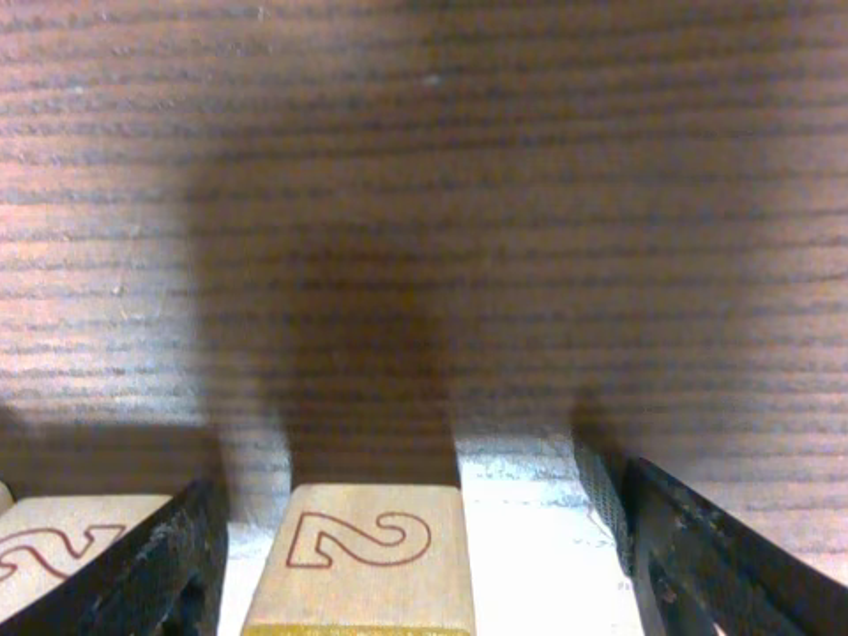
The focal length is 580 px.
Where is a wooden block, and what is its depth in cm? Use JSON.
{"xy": [368, 575], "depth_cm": 7.7}
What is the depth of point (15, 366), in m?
0.09
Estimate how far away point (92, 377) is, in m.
0.09
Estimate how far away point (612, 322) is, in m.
0.09
